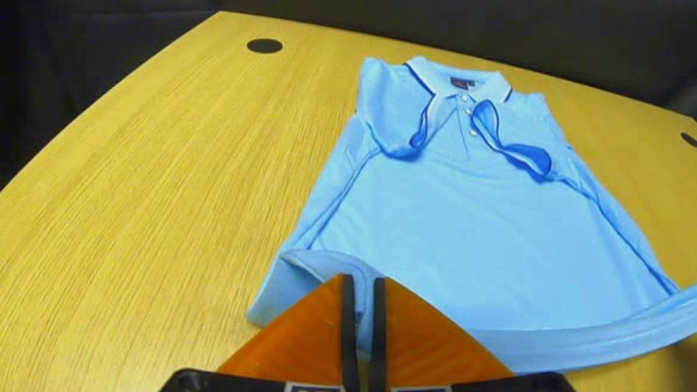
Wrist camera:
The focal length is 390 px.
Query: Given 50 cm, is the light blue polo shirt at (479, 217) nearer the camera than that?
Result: yes
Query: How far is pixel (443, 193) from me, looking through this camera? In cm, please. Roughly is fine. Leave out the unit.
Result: 33
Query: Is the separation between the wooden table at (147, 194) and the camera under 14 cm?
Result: no
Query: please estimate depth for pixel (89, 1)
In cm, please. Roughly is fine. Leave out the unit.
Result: 49
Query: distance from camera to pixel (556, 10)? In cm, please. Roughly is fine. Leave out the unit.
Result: 49
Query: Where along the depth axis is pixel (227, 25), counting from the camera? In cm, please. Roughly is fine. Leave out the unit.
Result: 55
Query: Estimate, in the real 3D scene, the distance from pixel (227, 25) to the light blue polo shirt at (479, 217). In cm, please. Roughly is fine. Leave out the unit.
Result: 52
